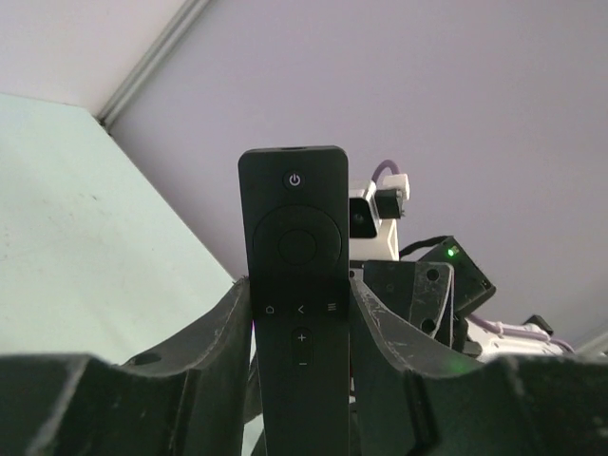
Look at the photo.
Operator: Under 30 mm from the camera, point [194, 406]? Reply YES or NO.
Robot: NO
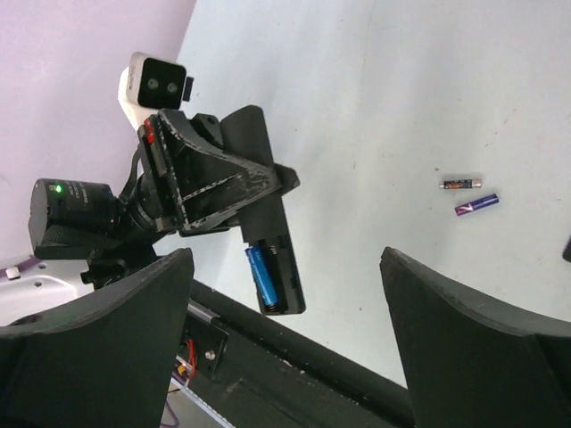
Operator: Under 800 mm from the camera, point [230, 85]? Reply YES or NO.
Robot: YES
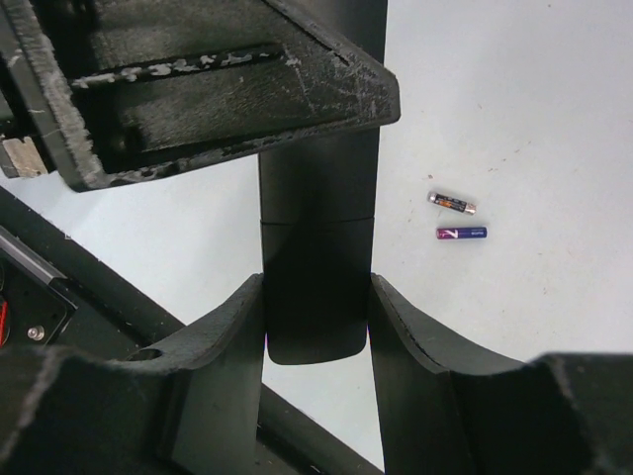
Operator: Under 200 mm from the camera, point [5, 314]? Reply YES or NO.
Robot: NO
